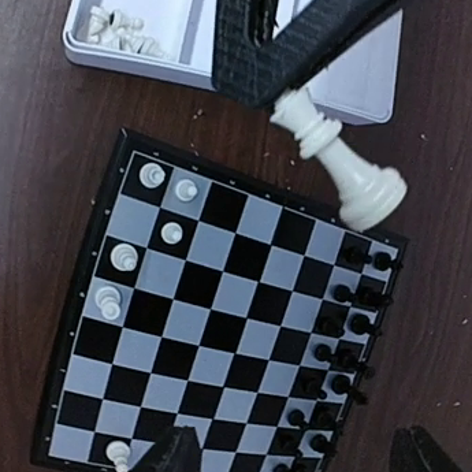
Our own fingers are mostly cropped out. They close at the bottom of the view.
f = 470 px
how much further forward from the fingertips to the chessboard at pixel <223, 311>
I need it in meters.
0.233 meters along the approach axis.
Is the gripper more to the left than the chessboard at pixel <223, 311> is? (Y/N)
N.
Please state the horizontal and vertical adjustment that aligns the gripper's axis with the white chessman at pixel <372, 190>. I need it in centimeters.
It's 2.0 centimeters right and 4.2 centimeters up.
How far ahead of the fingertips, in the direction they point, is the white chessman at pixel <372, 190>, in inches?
I'd say 1.9 inches.
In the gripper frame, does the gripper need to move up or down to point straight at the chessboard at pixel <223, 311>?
You'd move down.
